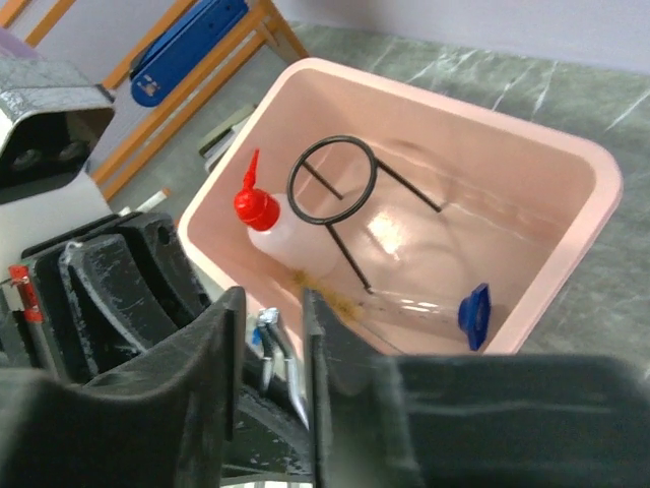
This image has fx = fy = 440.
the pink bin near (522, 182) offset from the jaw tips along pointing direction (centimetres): 16.6
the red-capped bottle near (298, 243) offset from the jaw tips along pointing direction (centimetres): 18.2
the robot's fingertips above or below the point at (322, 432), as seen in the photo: above
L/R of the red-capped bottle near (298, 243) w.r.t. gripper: right
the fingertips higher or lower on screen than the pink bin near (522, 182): lower
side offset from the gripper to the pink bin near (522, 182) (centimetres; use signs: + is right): +17.9
